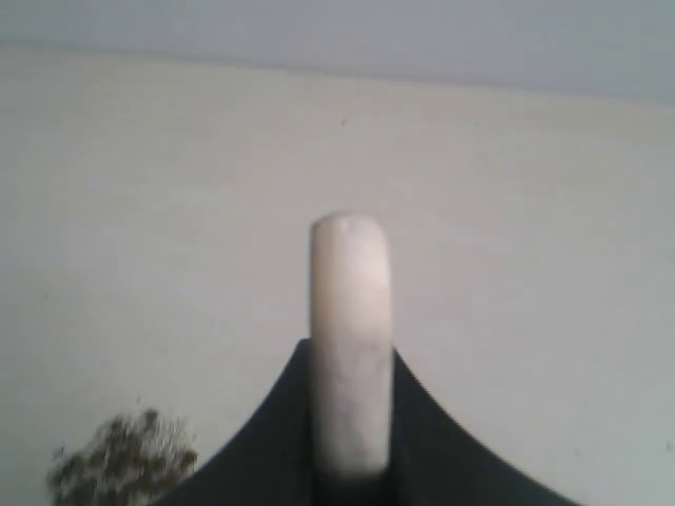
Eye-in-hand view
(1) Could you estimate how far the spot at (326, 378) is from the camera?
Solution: 7 cm
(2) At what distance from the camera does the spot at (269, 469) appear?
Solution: 7 cm
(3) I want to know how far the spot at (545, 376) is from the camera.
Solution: 33 cm
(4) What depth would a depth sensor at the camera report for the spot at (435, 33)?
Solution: 44 cm
